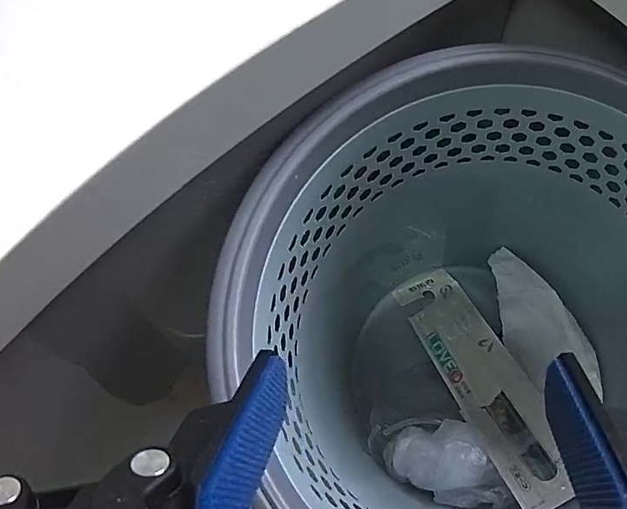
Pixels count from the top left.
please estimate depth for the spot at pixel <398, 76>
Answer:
218 millimetres
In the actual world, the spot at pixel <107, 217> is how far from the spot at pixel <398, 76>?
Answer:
134 millimetres
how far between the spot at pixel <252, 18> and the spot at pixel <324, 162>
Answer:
82 millimetres
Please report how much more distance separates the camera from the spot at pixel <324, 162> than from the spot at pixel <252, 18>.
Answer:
69 millimetres
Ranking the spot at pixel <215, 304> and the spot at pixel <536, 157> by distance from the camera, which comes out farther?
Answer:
the spot at pixel <536, 157>
